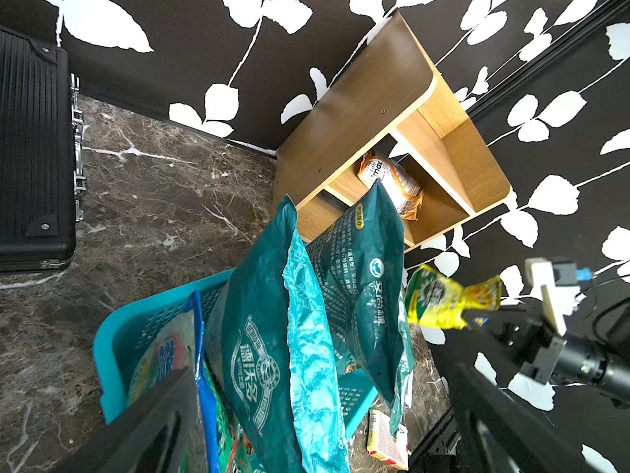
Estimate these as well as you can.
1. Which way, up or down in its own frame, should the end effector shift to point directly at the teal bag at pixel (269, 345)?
Down.
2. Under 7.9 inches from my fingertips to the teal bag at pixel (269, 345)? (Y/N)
Y.
